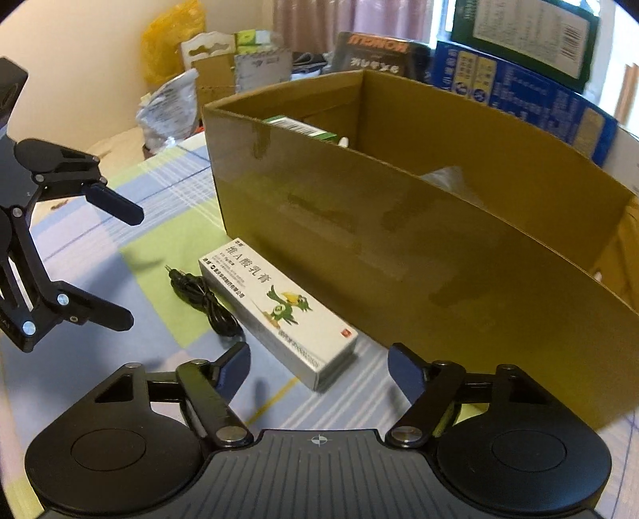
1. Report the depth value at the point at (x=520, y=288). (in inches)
around 4.1 inches
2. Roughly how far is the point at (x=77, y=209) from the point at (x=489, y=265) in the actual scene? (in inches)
around 17.1 inches
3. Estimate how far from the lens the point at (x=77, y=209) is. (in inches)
around 11.6 inches
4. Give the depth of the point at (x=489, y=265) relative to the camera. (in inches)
around 4.3 inches
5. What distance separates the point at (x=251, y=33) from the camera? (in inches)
around 40.6 inches
